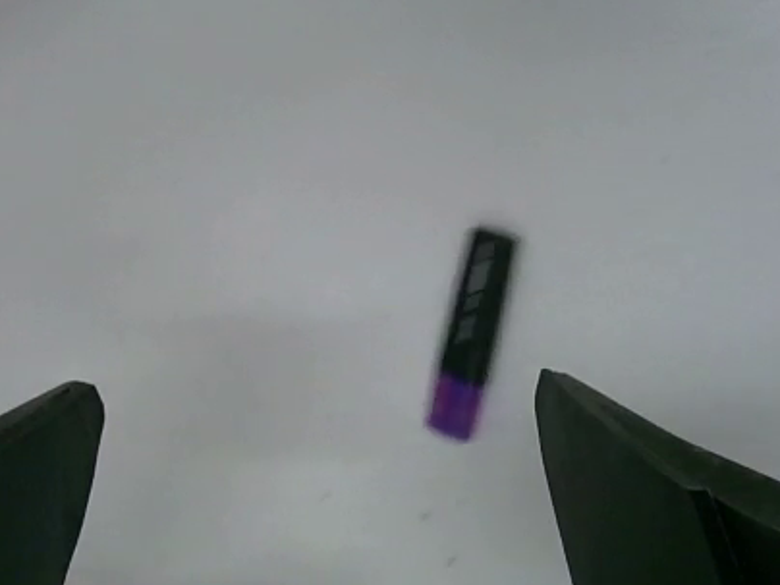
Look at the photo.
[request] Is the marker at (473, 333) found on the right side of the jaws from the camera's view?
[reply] Yes.
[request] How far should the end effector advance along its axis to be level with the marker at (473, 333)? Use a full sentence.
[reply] The forward distance from the fingertips along the approach axis to the marker at (473, 333) is 14 centimetres.
